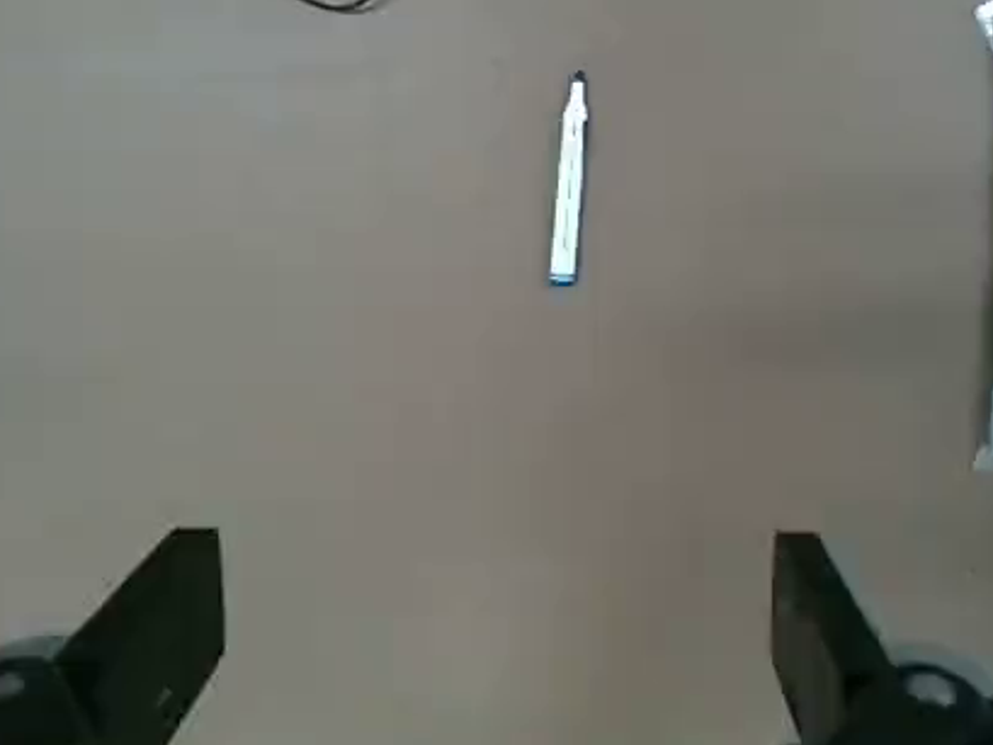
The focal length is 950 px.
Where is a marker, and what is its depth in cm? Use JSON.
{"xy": [566, 183], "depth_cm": 60.1}
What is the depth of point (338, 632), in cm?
65.3
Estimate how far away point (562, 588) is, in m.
0.642
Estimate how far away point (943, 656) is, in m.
0.638
